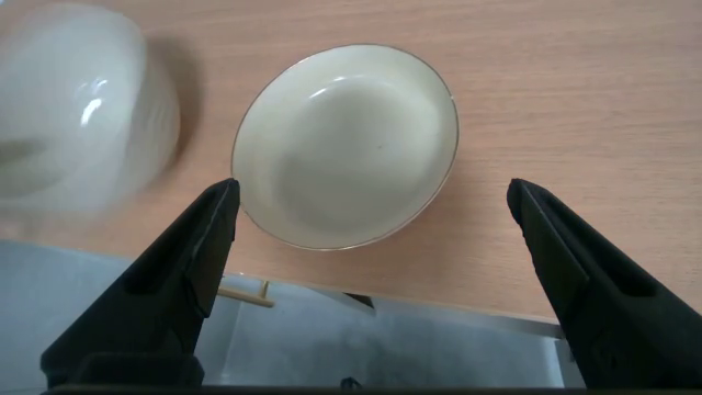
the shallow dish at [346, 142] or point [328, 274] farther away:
shallow dish at [346, 142]
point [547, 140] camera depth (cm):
22.4
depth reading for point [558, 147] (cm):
22.1
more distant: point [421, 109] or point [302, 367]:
point [302, 367]
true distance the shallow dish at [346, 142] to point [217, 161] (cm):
10.7
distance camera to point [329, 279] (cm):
22.5
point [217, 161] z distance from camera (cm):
29.0
